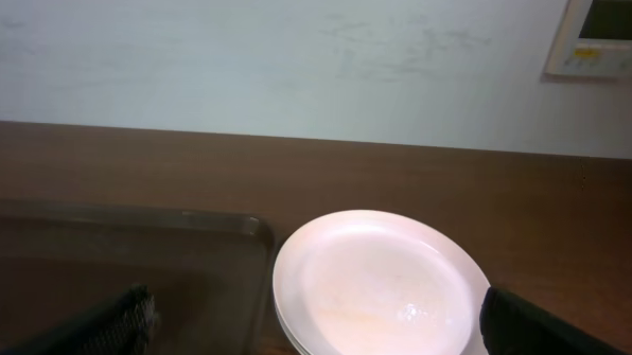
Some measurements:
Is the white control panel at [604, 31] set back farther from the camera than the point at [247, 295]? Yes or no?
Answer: Yes.
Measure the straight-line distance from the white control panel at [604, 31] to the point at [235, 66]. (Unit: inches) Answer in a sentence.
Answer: I get 22.3 inches.
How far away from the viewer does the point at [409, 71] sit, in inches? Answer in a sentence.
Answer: Its depth is about 21.9 inches.
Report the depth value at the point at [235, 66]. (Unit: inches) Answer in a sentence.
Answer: It's about 22.4 inches away.
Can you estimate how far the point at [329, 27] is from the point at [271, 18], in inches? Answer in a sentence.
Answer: I'd say 3.5 inches.
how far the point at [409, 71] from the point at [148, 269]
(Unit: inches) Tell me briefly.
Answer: roughly 18.4 inches
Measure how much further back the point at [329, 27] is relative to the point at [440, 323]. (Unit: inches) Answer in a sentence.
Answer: That's about 9.6 inches.
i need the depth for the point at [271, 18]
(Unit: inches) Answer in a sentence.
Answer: The point at [271, 18] sits about 20.9 inches away.
